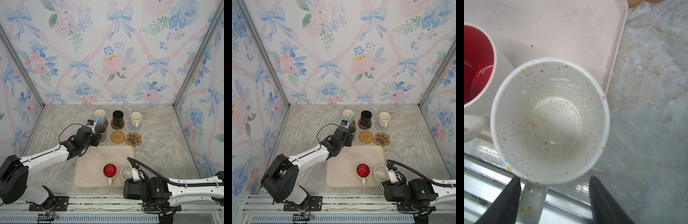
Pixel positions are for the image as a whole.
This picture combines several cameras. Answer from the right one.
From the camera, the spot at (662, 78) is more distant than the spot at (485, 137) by 4 centimeters.
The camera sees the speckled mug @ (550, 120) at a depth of 18 centimeters.
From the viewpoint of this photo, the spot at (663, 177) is 19 centimeters away.
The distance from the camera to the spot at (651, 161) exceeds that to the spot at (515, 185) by 12 centimeters.
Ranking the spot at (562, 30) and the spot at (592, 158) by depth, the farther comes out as the spot at (562, 30).
